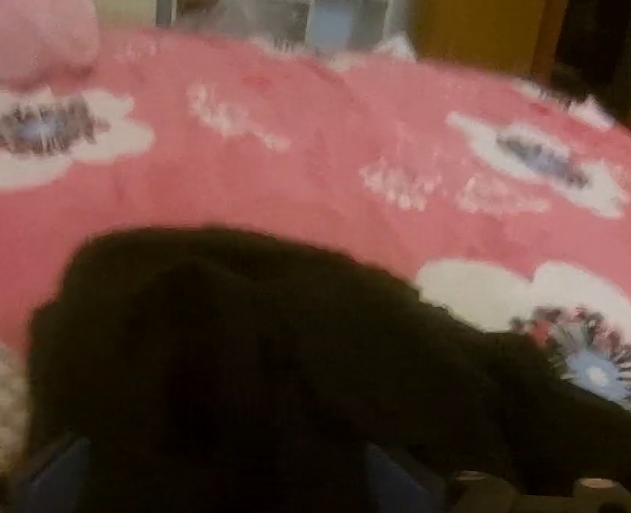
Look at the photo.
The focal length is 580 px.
Prompt: depth of the spot at 246,23
[m]
Response: ~1.52m

Prompt: The spot at 329,34 or the spot at 512,192: which one is nearer the camera?
Response: the spot at 512,192

Prompt: Find the distance between the spot at 308,4 and the camera. [m]
Response: ~1.78m

Prompt: What's the as-the-crow-flies distance from the spot at 246,23 to the spot at 221,107? [m]
Response: ~1.05m

